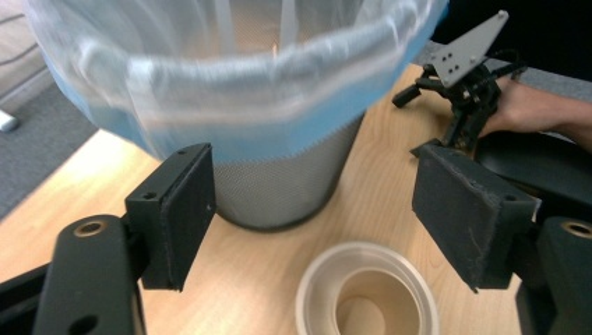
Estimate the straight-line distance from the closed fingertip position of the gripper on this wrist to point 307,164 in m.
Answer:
0.13

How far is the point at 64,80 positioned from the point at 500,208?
19.0cm

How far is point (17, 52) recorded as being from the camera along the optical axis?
152.5 centimetres

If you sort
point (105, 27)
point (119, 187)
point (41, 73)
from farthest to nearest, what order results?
1. point (41, 73)
2. point (119, 187)
3. point (105, 27)

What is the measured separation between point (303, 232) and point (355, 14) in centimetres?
24.4

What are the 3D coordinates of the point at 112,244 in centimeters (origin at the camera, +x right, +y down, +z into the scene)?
(-3.9, 1.6, 6.4)

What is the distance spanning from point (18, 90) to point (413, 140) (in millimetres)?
1754

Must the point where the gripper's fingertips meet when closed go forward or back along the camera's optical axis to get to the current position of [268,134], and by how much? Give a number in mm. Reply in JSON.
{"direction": "forward", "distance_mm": 36}

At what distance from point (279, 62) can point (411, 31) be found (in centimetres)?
7.6

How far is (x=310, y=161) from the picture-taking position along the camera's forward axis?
24.0 cm

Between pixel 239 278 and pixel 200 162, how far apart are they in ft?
0.93

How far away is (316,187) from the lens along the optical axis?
1.003 feet

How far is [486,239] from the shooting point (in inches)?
2.92

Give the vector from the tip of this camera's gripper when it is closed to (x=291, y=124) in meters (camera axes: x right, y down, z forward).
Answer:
(-0.012, -0.022, 0.035)

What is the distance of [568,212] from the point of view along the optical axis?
0.38m

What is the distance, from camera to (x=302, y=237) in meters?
0.37

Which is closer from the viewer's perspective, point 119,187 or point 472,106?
point 472,106

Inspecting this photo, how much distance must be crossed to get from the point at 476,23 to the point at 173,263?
1480 millimetres

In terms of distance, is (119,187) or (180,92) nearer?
(180,92)

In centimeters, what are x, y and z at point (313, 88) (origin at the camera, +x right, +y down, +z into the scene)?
(0.8, -3.6, 13.8)

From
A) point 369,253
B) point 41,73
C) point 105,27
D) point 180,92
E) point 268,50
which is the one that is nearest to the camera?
point 180,92

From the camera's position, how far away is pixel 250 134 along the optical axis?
14.6 centimetres

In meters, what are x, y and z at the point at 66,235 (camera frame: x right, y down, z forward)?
(-0.051, 0.015, 0.066)

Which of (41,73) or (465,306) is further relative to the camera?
(41,73)

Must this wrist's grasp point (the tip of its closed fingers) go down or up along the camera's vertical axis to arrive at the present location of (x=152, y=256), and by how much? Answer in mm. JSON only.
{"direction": "down", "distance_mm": 20}

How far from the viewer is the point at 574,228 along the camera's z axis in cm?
6.7

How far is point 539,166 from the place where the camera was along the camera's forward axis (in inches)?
15.10
